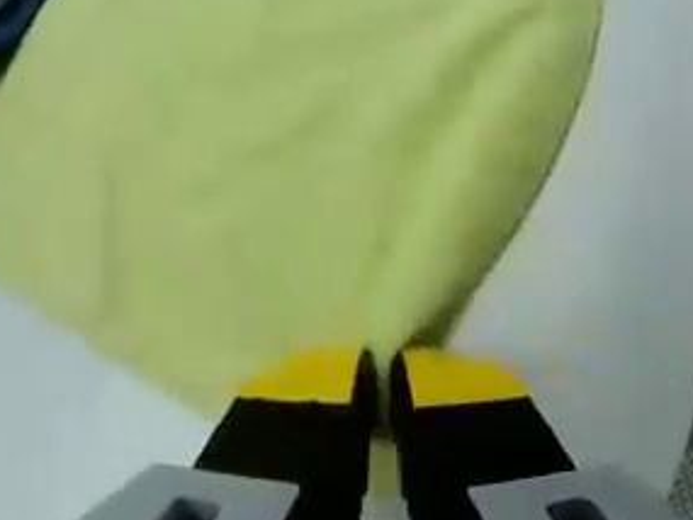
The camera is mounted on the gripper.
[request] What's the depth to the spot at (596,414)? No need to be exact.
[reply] Approx. 12 cm.
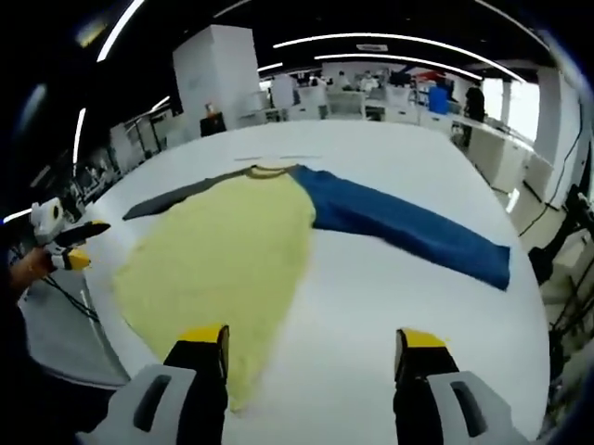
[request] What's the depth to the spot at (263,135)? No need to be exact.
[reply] Approx. 78 cm.
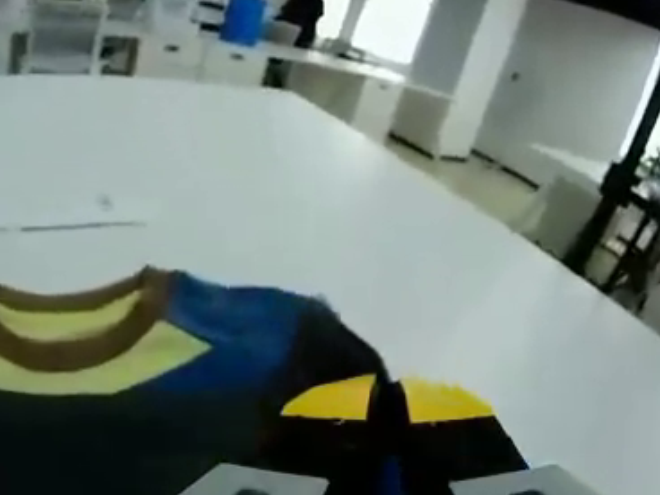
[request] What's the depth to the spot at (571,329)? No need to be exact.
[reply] Approx. 30 cm.
